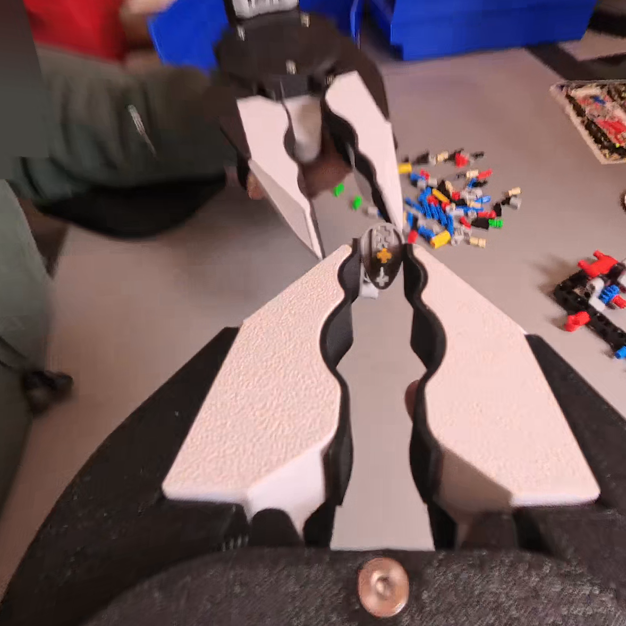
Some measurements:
Nearer to camera: the spot at pixel (332, 239), or the spot at pixel (83, 230)?
=> spot at pixel (332, 239)
Could you estimate how far the spot at pixel (173, 247) is from the camera? Give it in centimeters. Roughly is fine. Just the number.
=> 39
what depth is the spot at pixel (508, 497) at
Give it in centimeters. Roughly is fine. Just the number.
=> 6
How do the spot at pixel (508, 156) and the spot at pixel (93, 443) compare, which is closer to the camera?
=> spot at pixel (93, 443)
